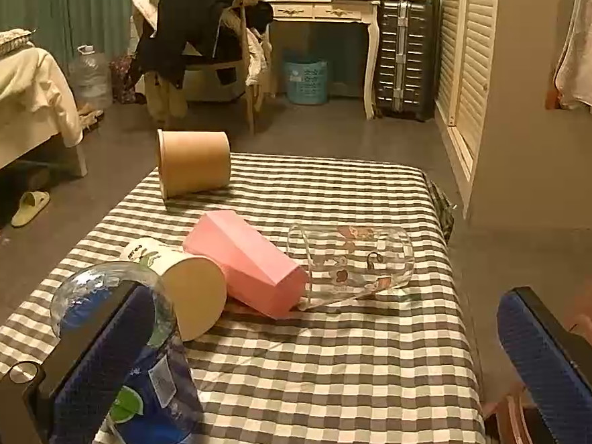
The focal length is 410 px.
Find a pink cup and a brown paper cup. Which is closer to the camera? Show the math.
Pink cup: pixel (255, 263), depth ≈ 31.1 cm
Brown paper cup: pixel (192, 163), depth ≈ 48.0 cm
Compare the depths: 31.1 < 48.0
Closer: pink cup
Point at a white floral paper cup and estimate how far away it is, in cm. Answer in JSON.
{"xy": [188, 287], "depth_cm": 28.2}
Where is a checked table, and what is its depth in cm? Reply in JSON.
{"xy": [328, 421], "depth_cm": 23.1}
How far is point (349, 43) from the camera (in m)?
2.622
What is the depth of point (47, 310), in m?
0.296
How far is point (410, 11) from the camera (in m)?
2.189
